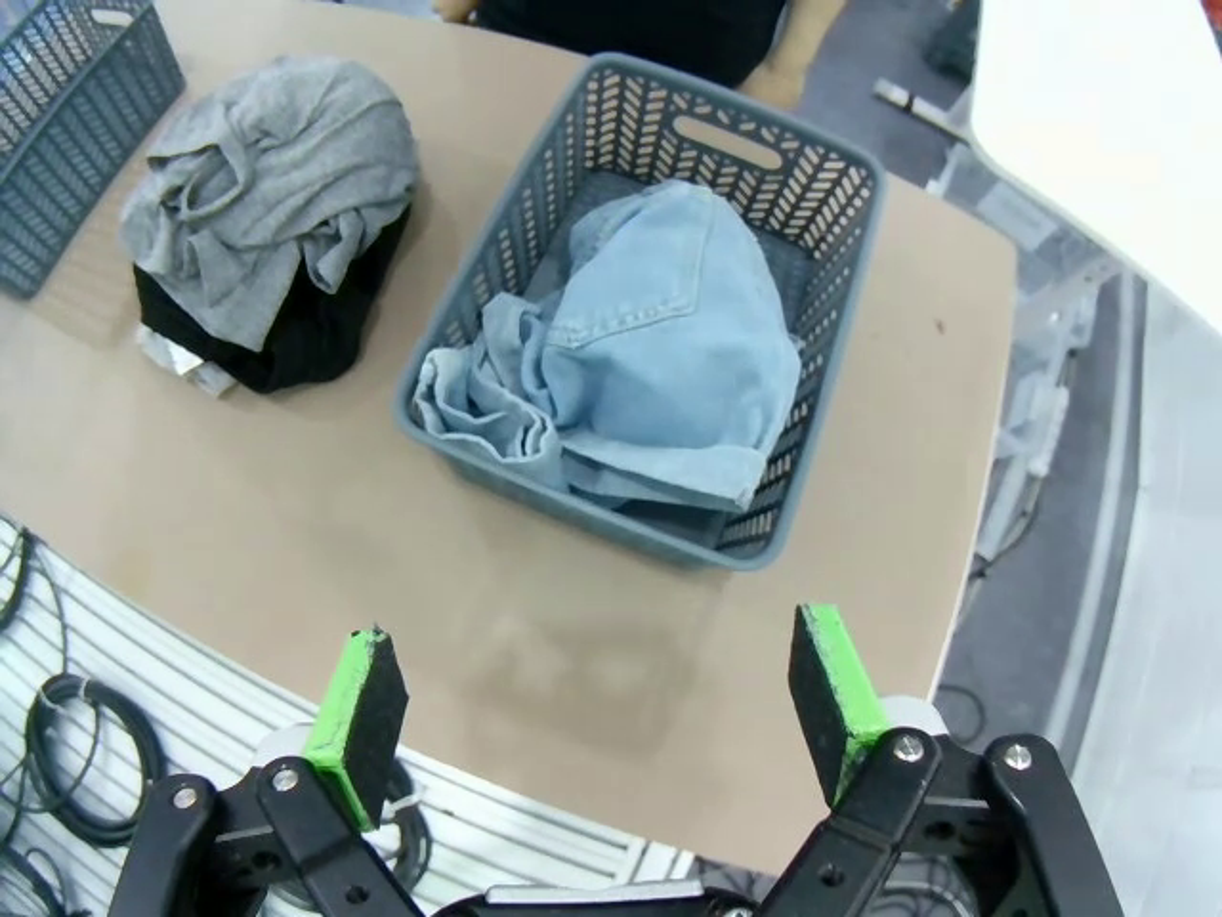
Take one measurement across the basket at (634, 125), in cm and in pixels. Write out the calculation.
Actual span ≈ 22.1 cm
Edges: (479, 235), (834, 382)
Span in pixels = √((834 - 479)² + (382 - 235)²) = 384 px
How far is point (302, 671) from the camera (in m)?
0.44
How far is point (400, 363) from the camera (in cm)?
49.2
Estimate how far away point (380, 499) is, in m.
0.47
